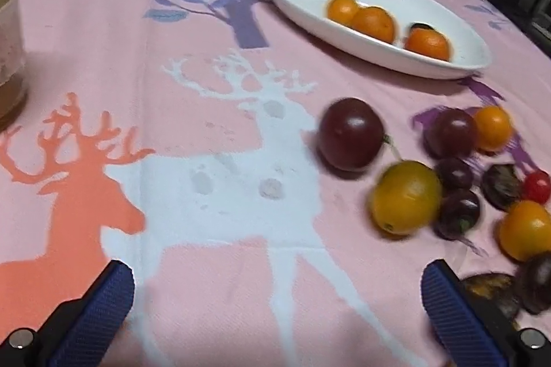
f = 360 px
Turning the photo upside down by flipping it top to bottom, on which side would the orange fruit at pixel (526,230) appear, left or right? right
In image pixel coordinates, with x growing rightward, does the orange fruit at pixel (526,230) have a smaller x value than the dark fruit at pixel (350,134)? no
